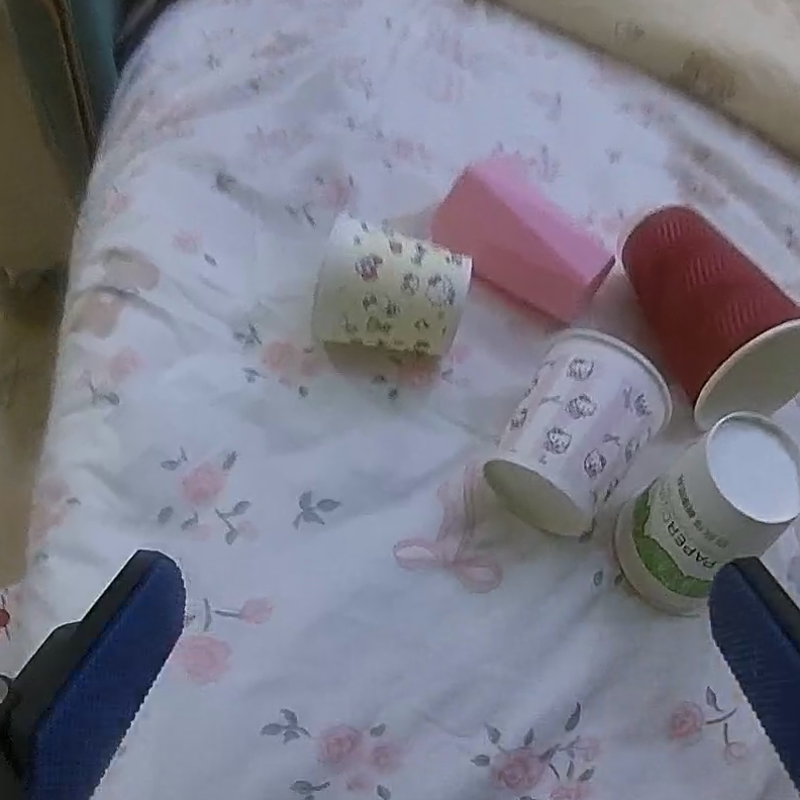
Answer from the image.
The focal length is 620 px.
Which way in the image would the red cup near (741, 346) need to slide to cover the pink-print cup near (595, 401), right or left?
Left.
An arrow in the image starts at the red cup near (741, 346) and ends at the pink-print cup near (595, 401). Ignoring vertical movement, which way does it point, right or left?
Left.
